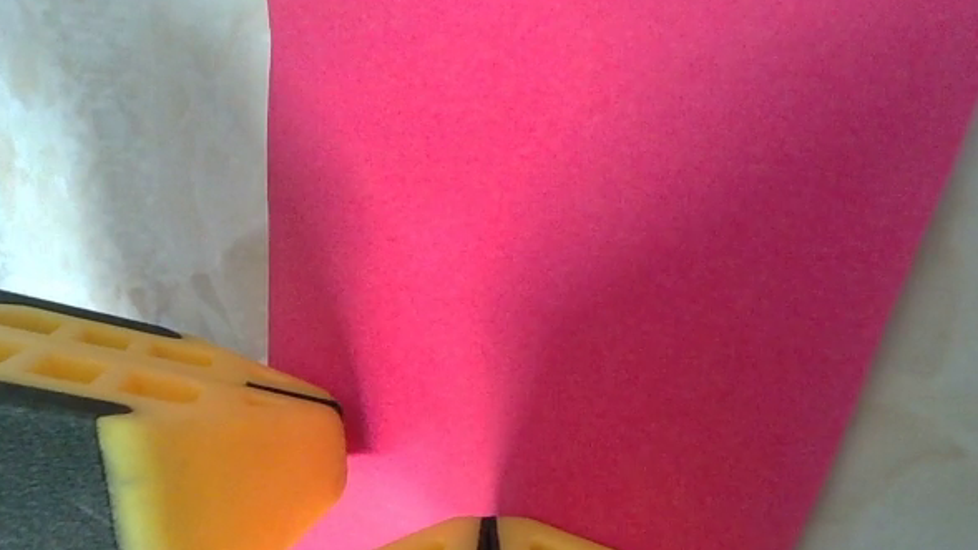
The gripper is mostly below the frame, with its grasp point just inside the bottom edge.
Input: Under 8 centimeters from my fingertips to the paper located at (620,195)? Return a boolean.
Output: true
